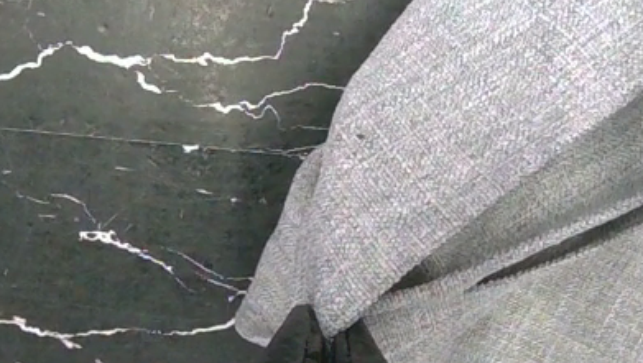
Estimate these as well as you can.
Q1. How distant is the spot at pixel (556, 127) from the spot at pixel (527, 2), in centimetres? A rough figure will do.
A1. 3

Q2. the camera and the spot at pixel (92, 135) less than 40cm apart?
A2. yes

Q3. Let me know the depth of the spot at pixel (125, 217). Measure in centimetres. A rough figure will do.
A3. 20

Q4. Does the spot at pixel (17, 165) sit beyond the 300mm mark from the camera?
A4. no

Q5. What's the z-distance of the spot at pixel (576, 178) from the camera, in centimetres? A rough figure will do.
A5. 19

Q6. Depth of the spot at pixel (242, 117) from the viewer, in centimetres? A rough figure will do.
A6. 20

